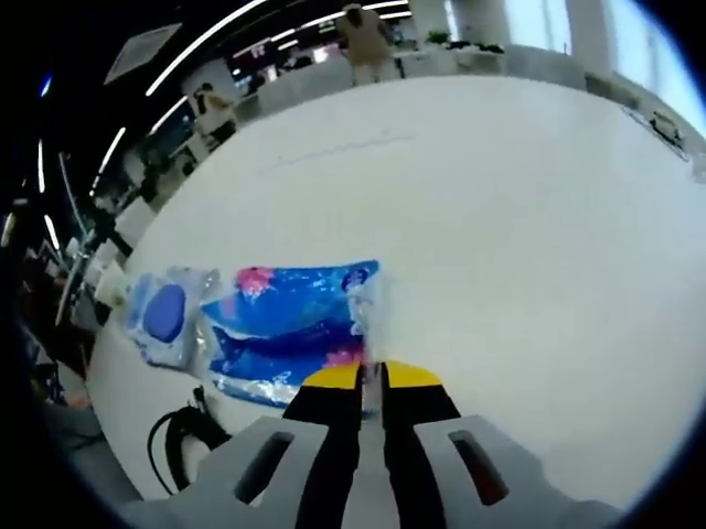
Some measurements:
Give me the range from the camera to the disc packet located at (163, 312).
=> 19.5cm
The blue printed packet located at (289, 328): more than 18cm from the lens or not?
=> No
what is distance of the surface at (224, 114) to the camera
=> 217.8cm
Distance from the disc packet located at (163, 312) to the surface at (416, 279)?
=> 27.6cm
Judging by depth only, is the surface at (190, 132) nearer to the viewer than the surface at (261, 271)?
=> No
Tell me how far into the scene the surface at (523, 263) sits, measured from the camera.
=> 14.1cm
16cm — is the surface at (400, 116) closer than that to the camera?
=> No
